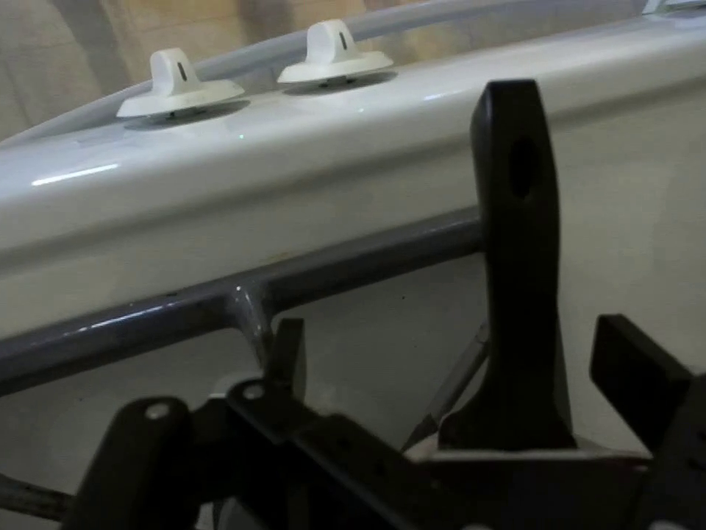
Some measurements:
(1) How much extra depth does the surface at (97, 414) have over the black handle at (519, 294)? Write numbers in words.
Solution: Sixty-five millimetres.
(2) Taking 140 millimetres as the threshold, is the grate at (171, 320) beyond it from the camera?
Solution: Yes.
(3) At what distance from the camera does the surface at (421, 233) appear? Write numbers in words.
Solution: Two hundred twenty-two millimetres.
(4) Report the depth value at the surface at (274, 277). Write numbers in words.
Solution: Two hundred seven millimetres.
